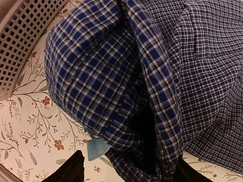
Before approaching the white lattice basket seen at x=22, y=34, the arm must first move 6.8 inches to the left and 4.2 inches up.
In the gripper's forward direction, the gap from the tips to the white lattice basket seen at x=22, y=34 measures 5.1 inches.
